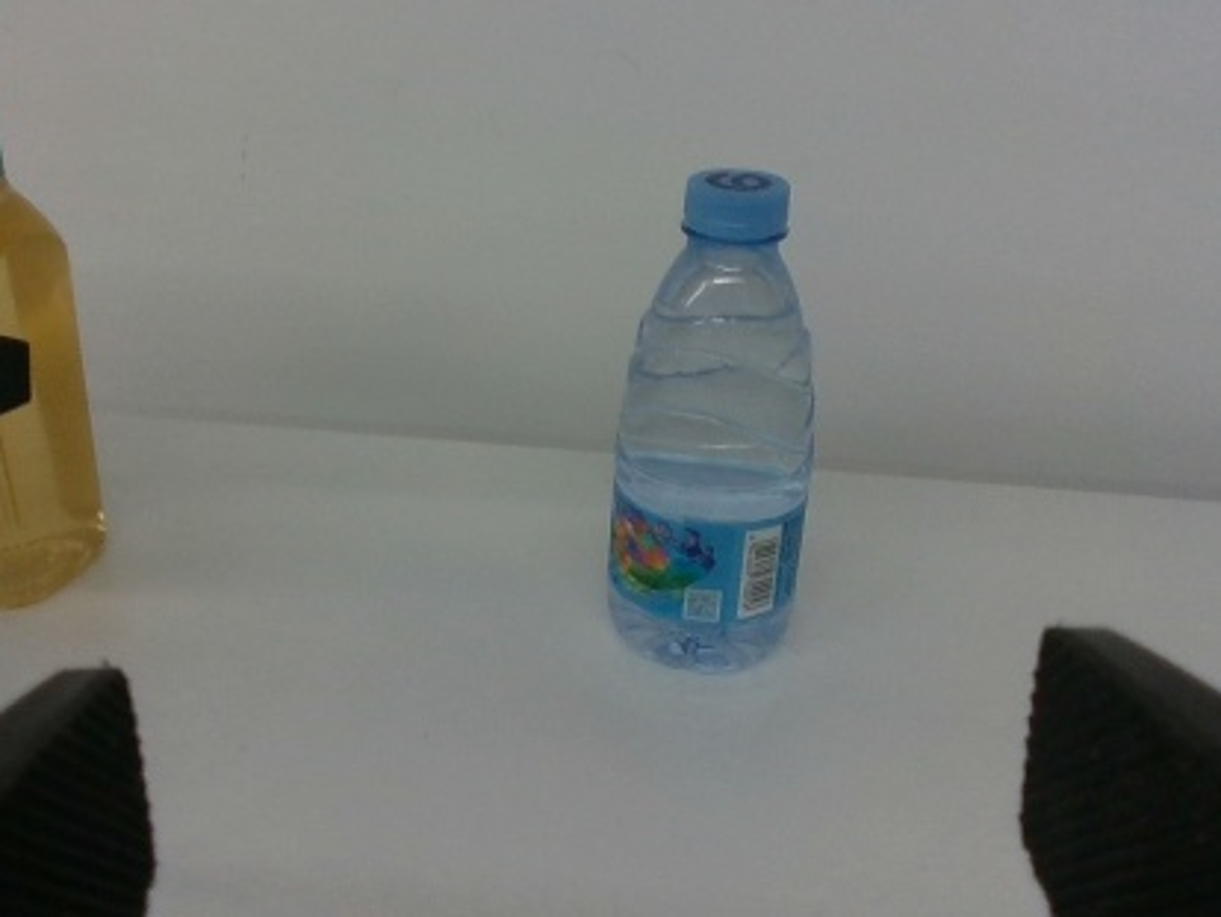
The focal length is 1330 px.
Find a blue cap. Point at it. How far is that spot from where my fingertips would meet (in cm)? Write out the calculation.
Where the fingertips would meet: at (600, 787), depth ≈ 11.9 cm
Blue cap: at (732, 199), depth ≈ 42.4 cm
Ahead = object depth − fingertip depth = 42.4 − 11.9 = 30.5 cm
Right of the fingertips ≈ 6.1 cm
Down from the fingertips ≈ -10.5 cm
Total distance = √(ahead² + right² + down²) = √(30.5² + 6.1² + (-10.5)²) = 32.8 cm
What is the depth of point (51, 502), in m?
0.483
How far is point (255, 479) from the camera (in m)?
0.585
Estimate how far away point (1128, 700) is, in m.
0.100
